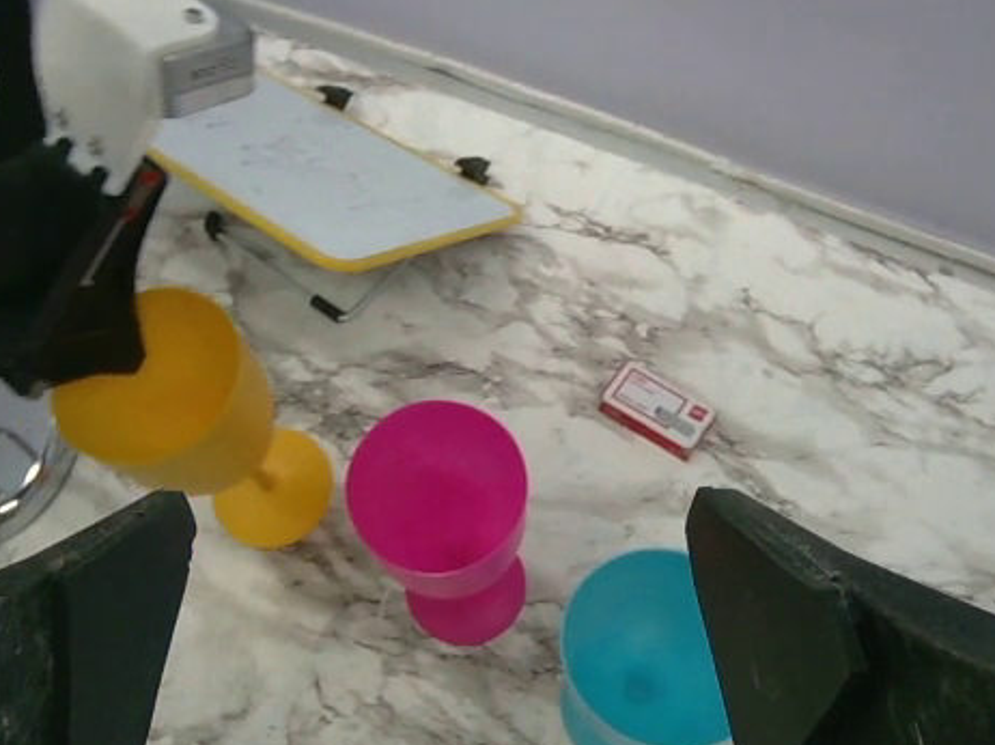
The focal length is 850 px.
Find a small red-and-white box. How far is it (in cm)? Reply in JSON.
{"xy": [642, 401], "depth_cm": 56.2}
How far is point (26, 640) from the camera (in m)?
0.093
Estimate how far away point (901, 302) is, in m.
0.606
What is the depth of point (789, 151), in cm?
64.9
